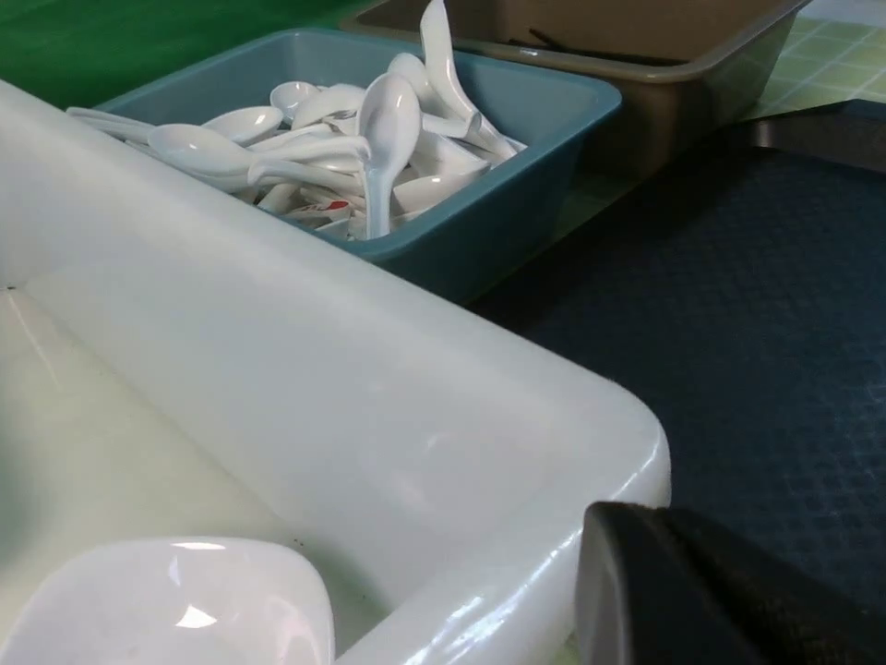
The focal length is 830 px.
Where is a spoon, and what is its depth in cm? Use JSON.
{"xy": [388, 118], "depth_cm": 50.8}
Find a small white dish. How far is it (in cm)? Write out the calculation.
Location: (215, 601)
Endpoints: (29, 601), (328, 601)
Size in the image = 328 - 29 = 299 px
Actual size ~ 11.6 cm
Distance = focal length * actual size / size in the image = 830 * 11.6 / 299 = 32.2 cm
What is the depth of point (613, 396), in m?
0.21
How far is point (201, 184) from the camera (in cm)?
33.7
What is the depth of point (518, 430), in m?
0.22
